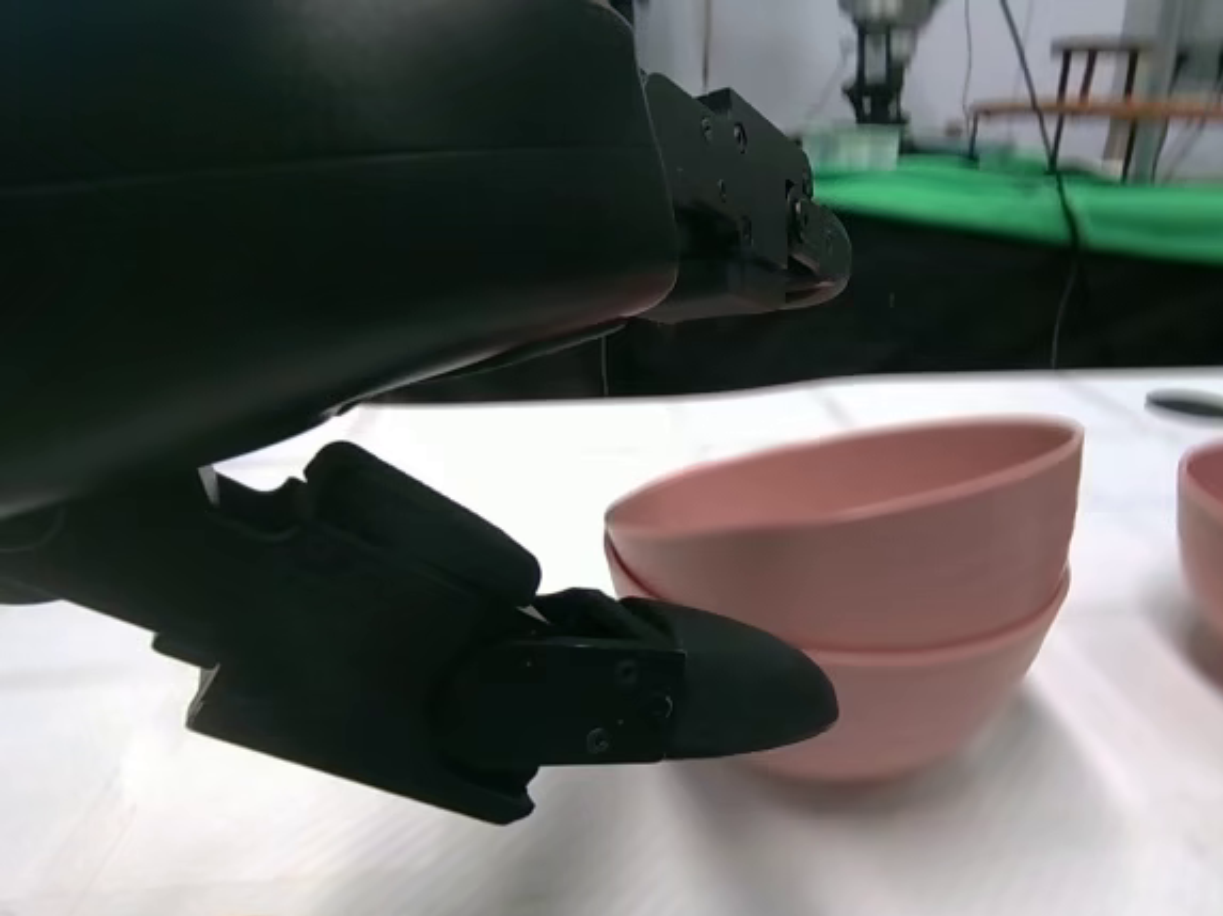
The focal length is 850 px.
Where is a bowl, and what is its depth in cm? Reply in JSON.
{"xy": [899, 539], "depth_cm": 16.0}
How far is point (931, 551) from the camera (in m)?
0.16
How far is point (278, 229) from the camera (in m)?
0.06
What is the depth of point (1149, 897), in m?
0.19
